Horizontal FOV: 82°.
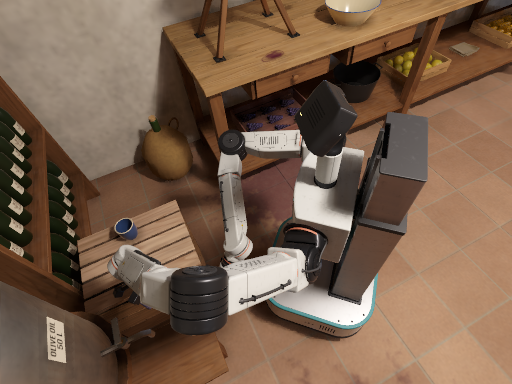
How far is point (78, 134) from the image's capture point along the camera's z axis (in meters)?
1.864

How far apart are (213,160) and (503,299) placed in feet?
6.130

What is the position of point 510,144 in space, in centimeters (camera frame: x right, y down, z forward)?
(177.5, -33.1, 204.5)

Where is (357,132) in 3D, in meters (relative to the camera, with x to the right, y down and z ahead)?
(0.773, -0.453, 2.232)

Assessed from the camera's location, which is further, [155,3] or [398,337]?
[155,3]

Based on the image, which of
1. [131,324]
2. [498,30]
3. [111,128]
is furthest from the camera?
[498,30]

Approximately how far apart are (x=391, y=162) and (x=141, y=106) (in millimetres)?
1714

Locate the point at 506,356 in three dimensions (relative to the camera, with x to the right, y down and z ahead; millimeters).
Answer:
(1123, 738, 1314)

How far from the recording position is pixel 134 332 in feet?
4.416

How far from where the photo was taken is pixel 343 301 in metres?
1.261

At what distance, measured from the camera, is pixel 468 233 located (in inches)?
66.01

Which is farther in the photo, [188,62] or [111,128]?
[111,128]

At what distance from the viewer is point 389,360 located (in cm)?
134.0

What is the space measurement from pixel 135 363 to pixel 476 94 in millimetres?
2961

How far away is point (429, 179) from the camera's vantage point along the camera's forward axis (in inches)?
75.64

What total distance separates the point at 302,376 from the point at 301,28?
1678 mm

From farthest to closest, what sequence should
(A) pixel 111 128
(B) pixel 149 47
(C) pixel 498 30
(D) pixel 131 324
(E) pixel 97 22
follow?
1. (C) pixel 498 30
2. (A) pixel 111 128
3. (B) pixel 149 47
4. (E) pixel 97 22
5. (D) pixel 131 324

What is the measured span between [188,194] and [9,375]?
153.4cm

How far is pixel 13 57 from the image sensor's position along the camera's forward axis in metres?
1.443

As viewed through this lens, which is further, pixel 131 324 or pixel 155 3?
pixel 155 3

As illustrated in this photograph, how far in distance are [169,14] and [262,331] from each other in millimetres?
1750

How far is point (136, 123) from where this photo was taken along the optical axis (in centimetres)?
198.7

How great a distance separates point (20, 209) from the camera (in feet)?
3.766
